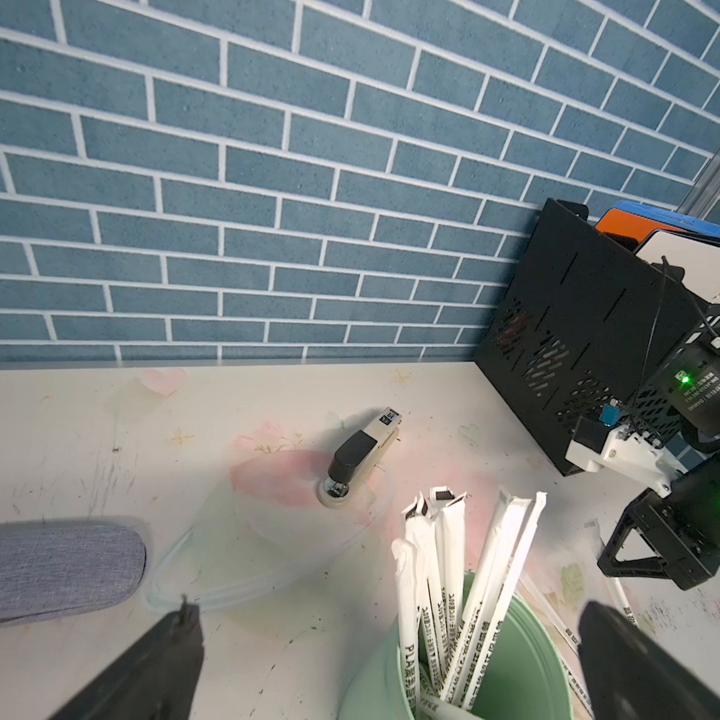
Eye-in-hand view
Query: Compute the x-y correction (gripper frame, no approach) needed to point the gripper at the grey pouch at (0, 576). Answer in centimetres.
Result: It's 28.4 centimetres to the left and 16.1 centimetres down in the gripper's frame.
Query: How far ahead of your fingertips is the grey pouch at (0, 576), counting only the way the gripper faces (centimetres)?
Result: 14.2 centimetres forward.
